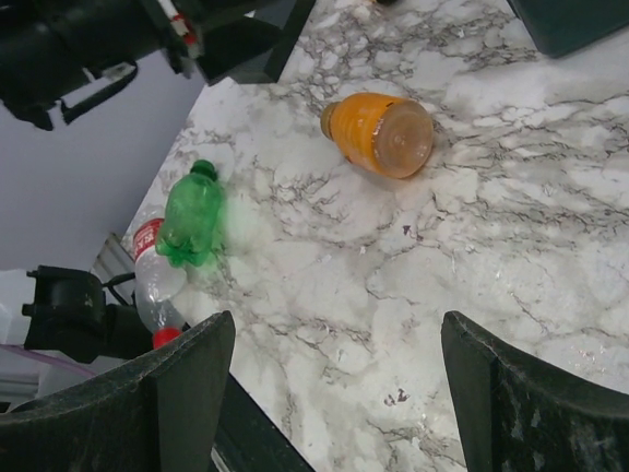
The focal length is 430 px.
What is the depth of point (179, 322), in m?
0.518
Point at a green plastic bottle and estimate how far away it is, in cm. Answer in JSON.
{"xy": [194, 201], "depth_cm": 50.4}
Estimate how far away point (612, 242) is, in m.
0.266
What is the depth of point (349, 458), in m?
0.329
